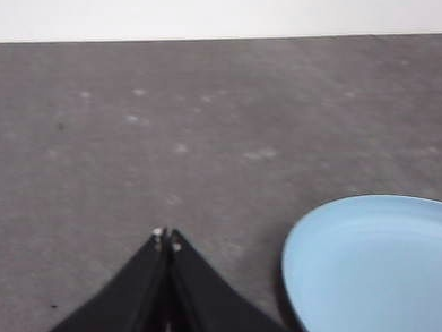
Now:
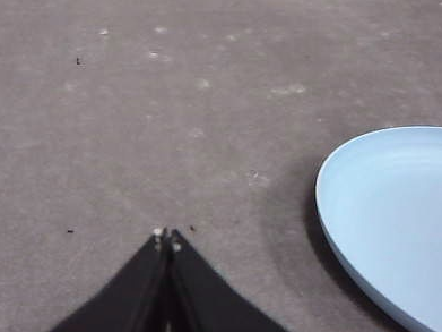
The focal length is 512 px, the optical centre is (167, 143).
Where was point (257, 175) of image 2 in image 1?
[230, 243]
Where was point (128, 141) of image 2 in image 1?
[109, 209]
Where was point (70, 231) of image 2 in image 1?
[54, 306]
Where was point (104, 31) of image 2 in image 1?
[86, 94]
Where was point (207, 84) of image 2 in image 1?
[184, 149]
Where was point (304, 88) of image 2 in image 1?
[274, 152]
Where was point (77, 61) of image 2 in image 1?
[60, 126]
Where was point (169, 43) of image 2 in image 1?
[147, 106]
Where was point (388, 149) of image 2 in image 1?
[350, 217]
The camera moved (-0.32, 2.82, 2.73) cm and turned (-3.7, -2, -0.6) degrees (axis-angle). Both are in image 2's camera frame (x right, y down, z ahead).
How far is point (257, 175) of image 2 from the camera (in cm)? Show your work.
Match in image 1: (230, 243)
Lens distortion: small
With the camera's turn undone = (230, 243) rotated by (3.7, 2, 0.6) degrees = (247, 210)
Disparity in y = 210 - 175 = 35 px
Pixels from centre = 210 - 143 = 67 px
Depth = (focal length · move down - pixels from centre · move ahead) / disparity = (512 · 2.82 - 67 · 2.73) / 35 = (1443.84 - 182.91) / 35 = 1260.93 / 35 = 36.0 cm
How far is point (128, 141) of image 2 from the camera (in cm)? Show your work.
Match in image 1: (109, 209)
Lens distortion: small
With the camera's turn undone = (109, 209) rotated by (3.7, 2, 0.6) degrees = (127, 175)
Disparity in y = 175 - 141 = 34 px
Pixels from centre = 175 - 143 = 32 px
Depth = (focal length · move down - pixels from centre · move ahead) / disparity = (512 · 2.82 - 32 · 2.73) / 34 = (1443.84 - 87.36) / 34 = 1356.48 / 34 = 39.9 cm
